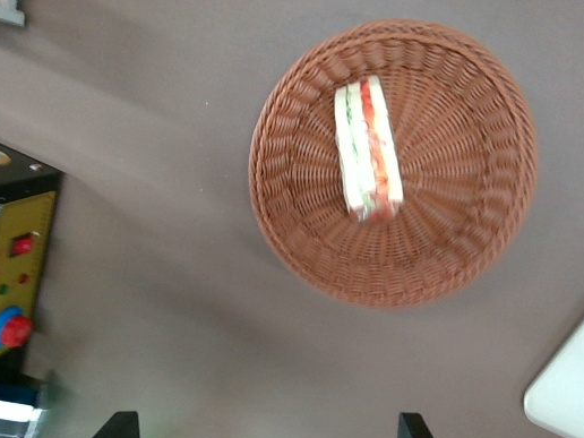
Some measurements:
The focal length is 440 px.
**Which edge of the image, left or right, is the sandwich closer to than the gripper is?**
Right

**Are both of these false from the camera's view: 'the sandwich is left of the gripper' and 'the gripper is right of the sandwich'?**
Yes

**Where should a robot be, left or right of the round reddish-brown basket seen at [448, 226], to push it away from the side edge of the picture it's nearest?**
Right

